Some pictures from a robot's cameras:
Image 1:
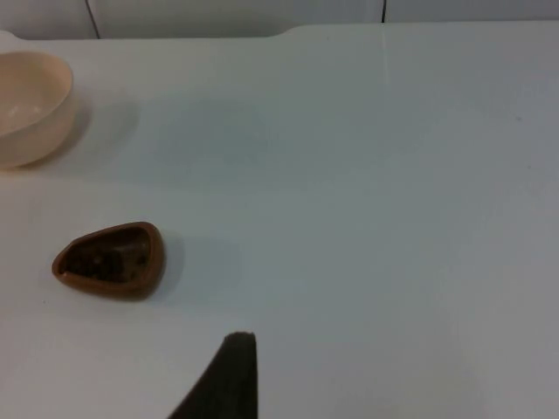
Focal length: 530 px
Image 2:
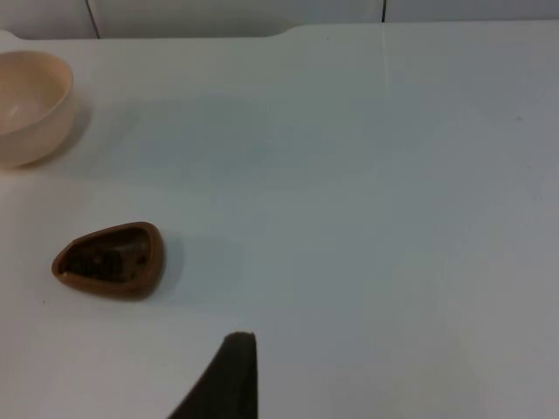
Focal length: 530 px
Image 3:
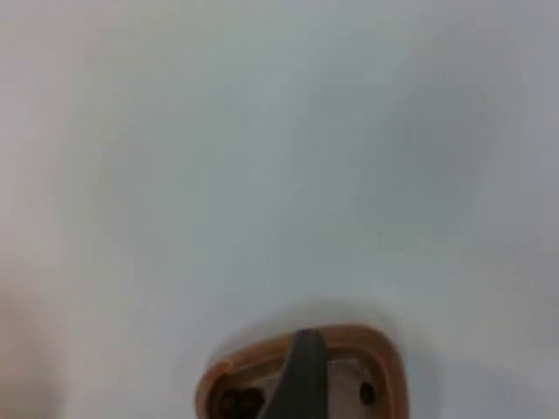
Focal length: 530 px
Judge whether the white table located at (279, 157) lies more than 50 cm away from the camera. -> no
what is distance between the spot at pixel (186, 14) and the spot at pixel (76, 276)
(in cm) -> about 14.7 cm
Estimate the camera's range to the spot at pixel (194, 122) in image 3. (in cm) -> about 27.4 cm
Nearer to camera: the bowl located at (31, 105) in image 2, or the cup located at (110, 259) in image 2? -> the cup
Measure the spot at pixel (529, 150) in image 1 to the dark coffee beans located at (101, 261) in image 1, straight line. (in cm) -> about 43.6 cm
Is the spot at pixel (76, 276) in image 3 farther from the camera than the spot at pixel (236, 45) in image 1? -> no
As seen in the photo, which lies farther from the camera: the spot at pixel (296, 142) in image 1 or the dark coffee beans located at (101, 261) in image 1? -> the spot at pixel (296, 142) in image 1
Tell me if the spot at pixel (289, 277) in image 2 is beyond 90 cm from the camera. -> no
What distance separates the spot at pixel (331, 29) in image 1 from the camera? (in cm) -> about 72.4 cm
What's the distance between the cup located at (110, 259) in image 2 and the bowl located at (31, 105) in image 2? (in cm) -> about 26.4 cm
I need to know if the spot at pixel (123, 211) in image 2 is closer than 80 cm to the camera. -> yes
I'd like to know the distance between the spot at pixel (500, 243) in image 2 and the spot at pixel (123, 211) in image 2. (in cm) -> about 35.5 cm
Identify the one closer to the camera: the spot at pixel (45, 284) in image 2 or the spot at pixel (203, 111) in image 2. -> the spot at pixel (45, 284) in image 2
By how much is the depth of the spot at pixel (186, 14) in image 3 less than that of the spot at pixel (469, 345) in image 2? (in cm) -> 13.7 cm
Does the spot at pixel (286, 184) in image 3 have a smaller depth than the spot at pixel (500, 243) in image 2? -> yes
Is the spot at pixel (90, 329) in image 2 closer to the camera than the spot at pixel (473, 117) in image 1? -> yes
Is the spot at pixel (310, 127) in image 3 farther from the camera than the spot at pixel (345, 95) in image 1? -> no
